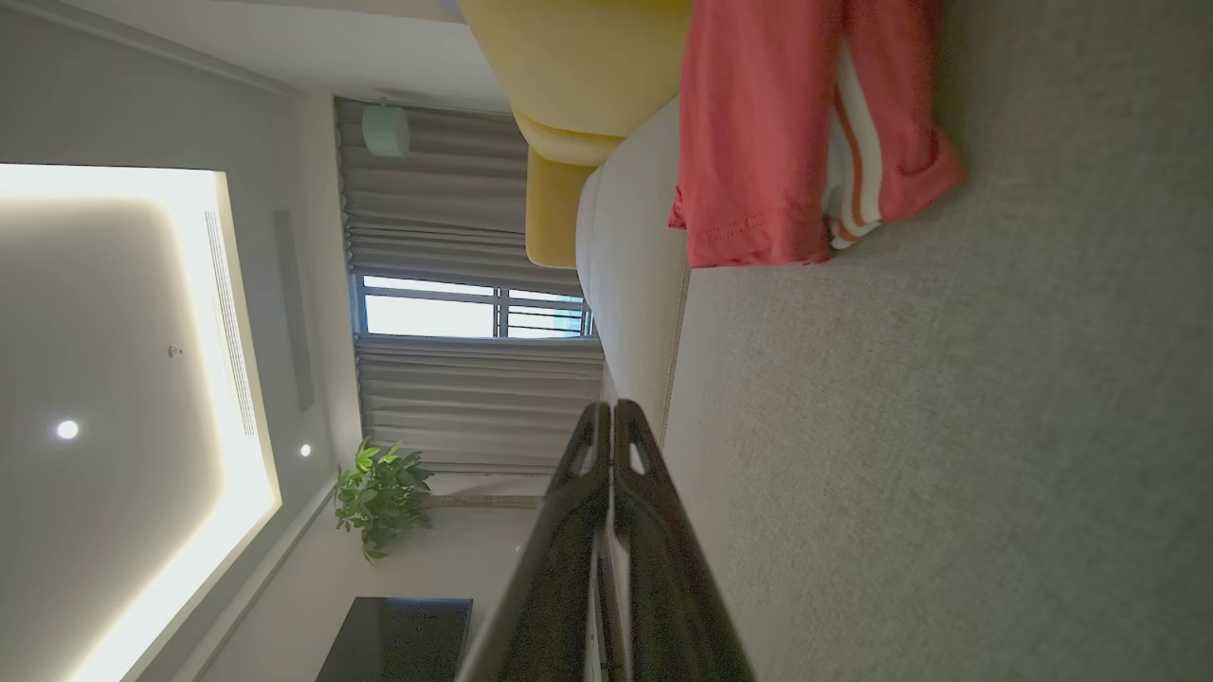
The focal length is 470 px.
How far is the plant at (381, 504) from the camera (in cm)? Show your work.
Actual size ~ 71.4 cm
Edges: (380, 557), (383, 455)
Apparent size = sqrt((383 - 380)**2 + (557 - 455)**2) = 102 px
Distance from the camera = focal length * actual size / apparent size = 470 * 71.4 / 102 = 329.0 cm
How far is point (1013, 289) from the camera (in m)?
0.117
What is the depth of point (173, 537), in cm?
251.6
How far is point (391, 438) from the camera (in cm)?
407.6
